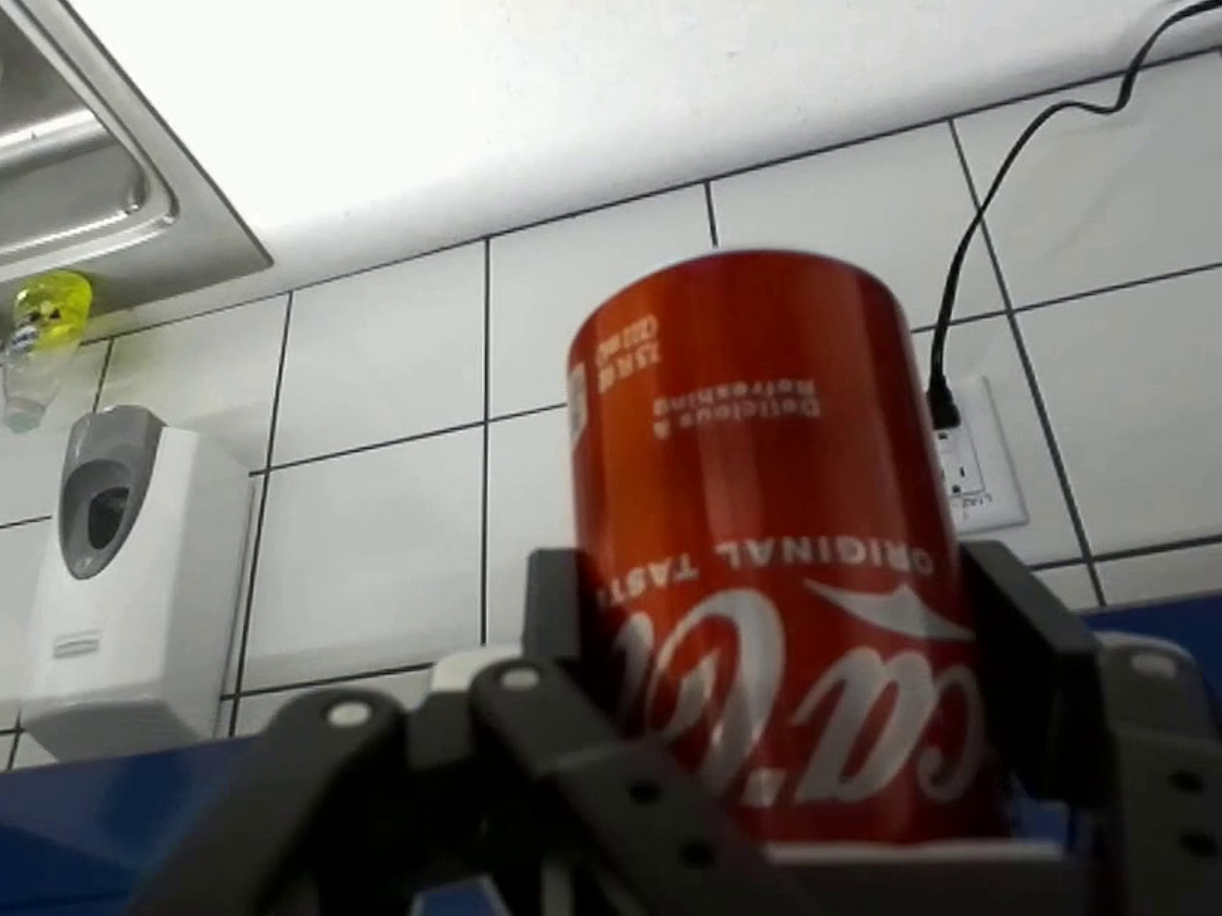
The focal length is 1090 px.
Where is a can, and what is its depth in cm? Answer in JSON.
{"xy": [767, 454], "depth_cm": 14.3}
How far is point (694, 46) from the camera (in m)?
0.813
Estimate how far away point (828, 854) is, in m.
0.099
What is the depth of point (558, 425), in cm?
83.3
